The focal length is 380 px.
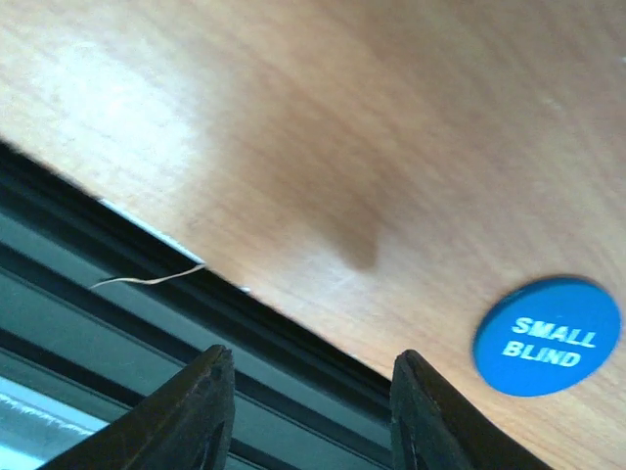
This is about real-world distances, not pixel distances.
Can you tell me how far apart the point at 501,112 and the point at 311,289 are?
72 mm

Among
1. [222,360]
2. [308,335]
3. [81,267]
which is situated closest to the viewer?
[222,360]

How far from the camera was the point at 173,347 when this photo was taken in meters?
0.125

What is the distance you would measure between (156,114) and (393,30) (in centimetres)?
6.1

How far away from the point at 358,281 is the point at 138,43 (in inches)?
3.38

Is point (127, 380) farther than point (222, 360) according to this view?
Yes

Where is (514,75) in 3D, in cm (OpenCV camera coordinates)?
(5.0, -3.9, 9.4)

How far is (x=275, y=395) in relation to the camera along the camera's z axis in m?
0.137

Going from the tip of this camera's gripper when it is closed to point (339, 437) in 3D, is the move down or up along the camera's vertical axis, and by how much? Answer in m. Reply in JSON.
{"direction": "down", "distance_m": 0.046}

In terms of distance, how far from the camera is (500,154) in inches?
4.05

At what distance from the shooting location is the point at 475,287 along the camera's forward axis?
121 millimetres

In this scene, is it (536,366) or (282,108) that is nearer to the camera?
(282,108)

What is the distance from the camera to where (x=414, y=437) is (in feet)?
0.265

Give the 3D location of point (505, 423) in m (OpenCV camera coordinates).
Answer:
(0.076, 0.075, 0.150)

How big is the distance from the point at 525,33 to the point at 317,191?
0.063m

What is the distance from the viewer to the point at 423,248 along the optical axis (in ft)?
0.375

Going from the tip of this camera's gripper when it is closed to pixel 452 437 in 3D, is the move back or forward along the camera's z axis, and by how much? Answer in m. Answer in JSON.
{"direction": "back", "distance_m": 0.034}

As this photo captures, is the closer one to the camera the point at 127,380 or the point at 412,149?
the point at 412,149

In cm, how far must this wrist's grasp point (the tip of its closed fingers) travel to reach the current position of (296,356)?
3.7

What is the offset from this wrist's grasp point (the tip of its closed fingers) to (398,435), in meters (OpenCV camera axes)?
(0.019, 0.016, -0.003)

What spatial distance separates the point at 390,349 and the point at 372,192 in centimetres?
5.7

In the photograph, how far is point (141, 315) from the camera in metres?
0.118

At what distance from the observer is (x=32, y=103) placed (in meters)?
0.093

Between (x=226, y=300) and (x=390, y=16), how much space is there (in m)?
0.092

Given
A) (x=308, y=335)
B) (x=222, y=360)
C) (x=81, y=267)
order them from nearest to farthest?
1. (x=222, y=360)
2. (x=81, y=267)
3. (x=308, y=335)

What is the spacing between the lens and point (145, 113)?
0.095 m

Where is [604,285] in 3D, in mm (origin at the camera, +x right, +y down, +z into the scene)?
(95, 17, 123)
